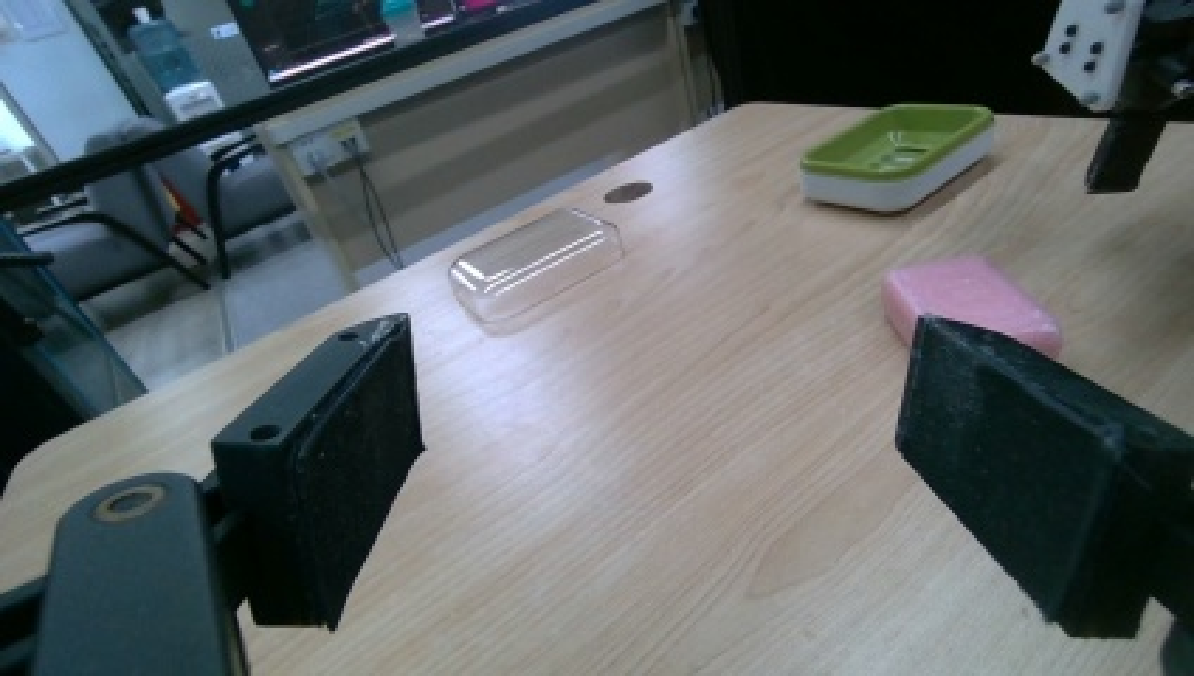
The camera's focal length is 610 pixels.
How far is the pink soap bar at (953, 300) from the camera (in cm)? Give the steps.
True span ≈ 7.6 cm
Edges: (882, 294), (1045, 309)
Span in the image = √((1045 - 882)² + (309 - 294)²) = 164 px
Depth = focal length · true span / span in the image = 610 · 7.6 / 164 = 28.3 cm
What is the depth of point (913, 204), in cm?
42.2
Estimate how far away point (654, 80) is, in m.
1.725
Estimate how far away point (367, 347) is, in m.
0.086
